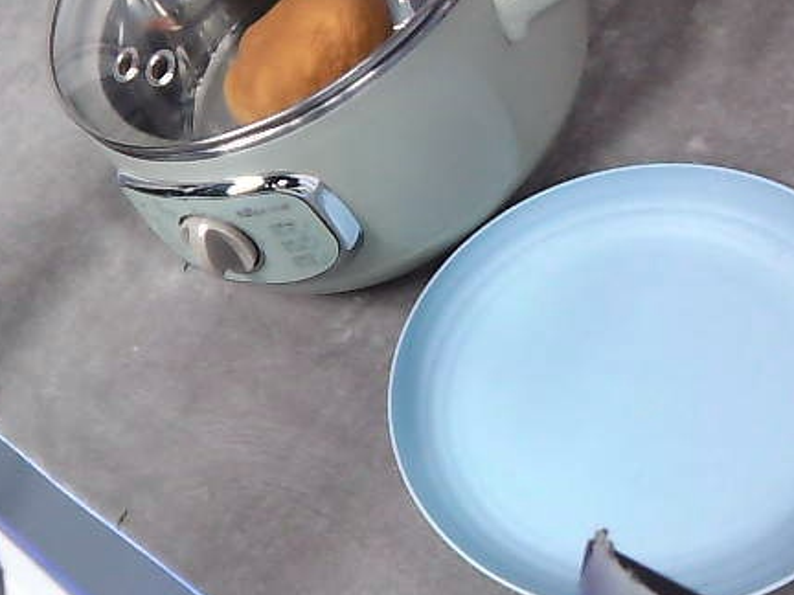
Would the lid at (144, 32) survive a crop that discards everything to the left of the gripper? no
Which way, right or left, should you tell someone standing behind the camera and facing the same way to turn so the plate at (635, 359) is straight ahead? right
